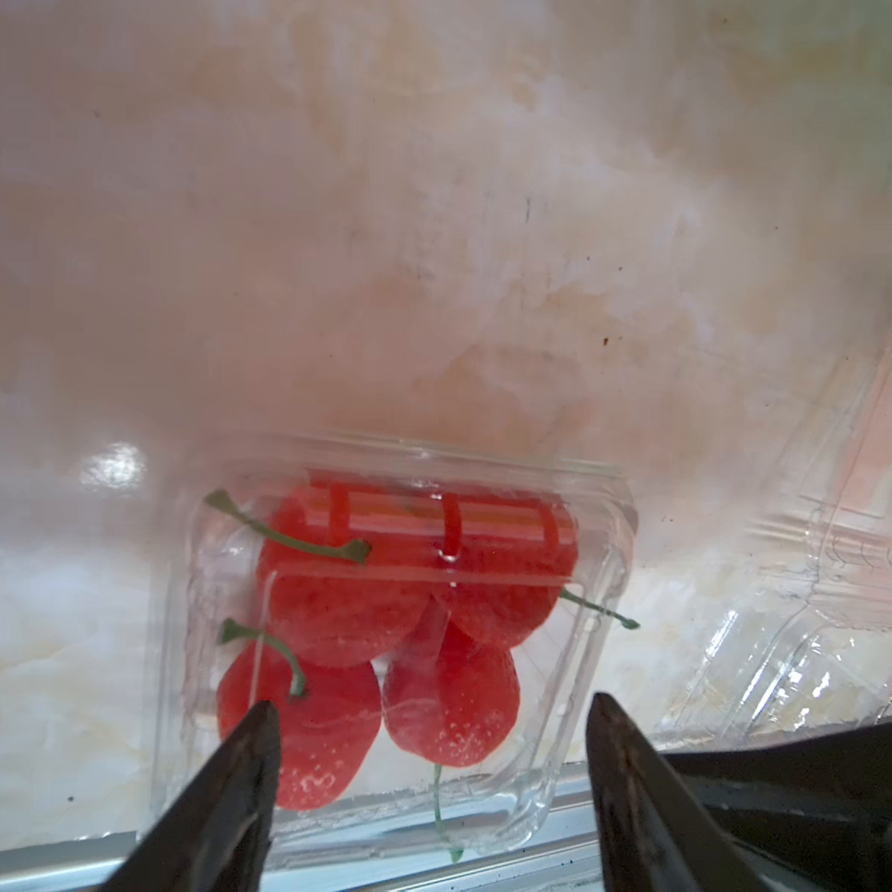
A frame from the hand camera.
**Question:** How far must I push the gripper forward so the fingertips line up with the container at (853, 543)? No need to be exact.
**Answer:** About 5 inches, forward only.

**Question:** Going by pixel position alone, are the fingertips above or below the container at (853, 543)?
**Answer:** The fingertips appear below the container at (853, 543) in the picture.

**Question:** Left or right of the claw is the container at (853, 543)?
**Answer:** From what I can see, right.

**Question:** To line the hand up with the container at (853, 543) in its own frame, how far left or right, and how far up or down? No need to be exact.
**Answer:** It's 8 inches right and 2 inches down.

